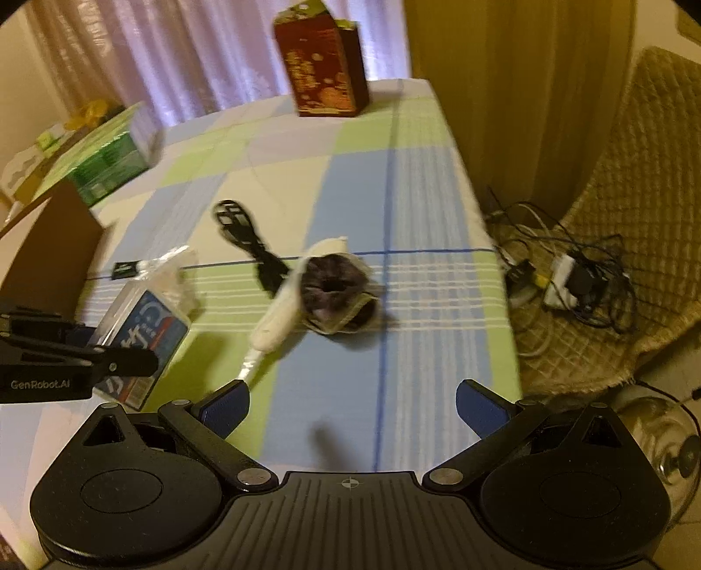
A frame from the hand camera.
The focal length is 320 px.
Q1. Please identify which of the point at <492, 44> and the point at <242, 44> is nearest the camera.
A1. point at <492, 44>

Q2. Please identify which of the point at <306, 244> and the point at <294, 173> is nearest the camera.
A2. point at <306, 244>

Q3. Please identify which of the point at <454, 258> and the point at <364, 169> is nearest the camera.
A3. point at <454, 258>

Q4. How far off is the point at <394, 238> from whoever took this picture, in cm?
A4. 28.8

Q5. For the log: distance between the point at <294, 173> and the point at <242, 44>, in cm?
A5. 127.8

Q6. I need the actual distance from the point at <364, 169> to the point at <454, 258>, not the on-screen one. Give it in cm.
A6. 16.5

